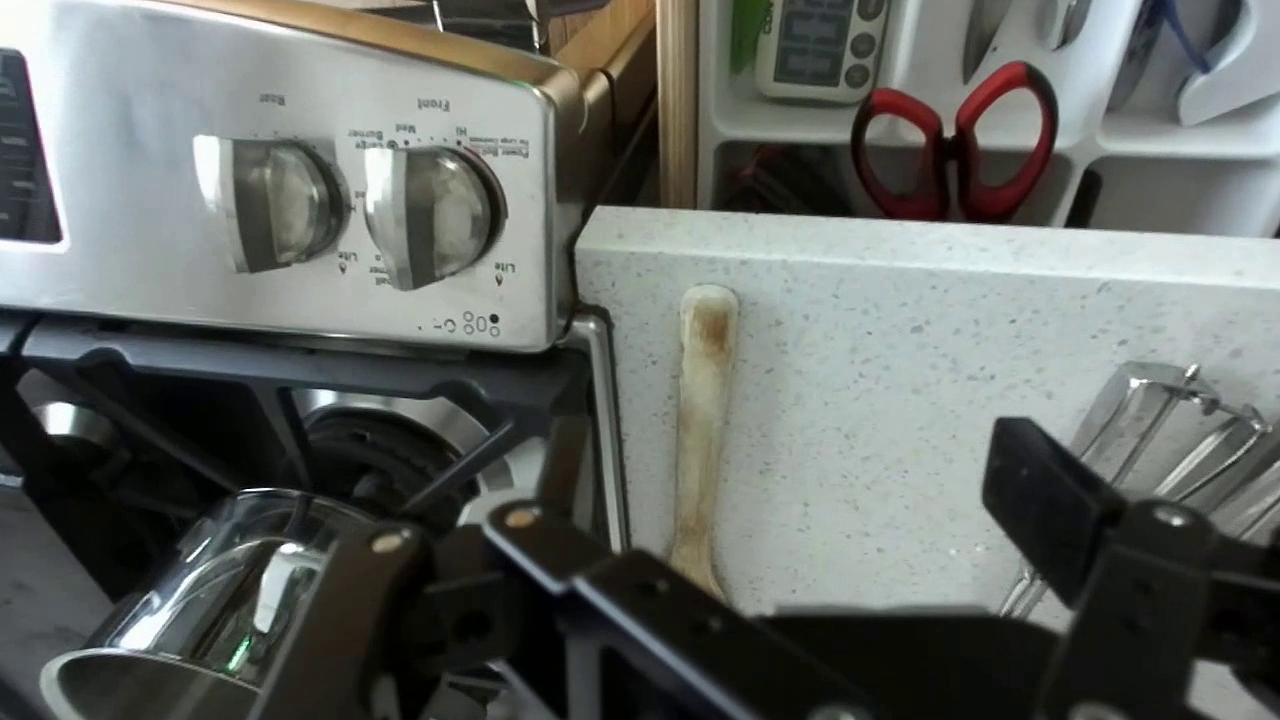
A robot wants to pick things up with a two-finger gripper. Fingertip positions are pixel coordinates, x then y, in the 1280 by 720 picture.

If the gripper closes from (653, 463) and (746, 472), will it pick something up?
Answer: Yes

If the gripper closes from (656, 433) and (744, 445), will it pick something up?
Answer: Yes

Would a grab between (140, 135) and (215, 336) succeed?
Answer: No

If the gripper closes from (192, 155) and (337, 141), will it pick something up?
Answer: Yes

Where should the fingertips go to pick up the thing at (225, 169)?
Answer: [[279, 293], [282, 98]]

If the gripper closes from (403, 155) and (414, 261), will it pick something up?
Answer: No

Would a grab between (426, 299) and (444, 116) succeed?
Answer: Yes

